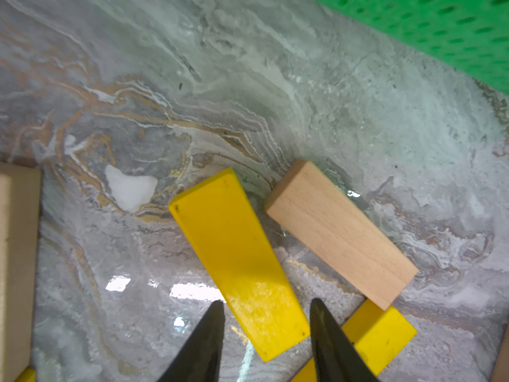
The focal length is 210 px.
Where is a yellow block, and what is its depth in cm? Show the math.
Position in the image: (213, 214)
Edges: (214, 282), (272, 251)
Size in pixels = sqrt((272 - 214)^2 + (282 - 251)^2) = 66 px
Actual size ≈ 2.9 cm
Depth = focal length * actual size / size in pixels = 210 * 2.9 / 66 = 9.2 cm
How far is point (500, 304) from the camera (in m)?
0.158
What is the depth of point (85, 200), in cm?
9.3
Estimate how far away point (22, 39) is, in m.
0.078
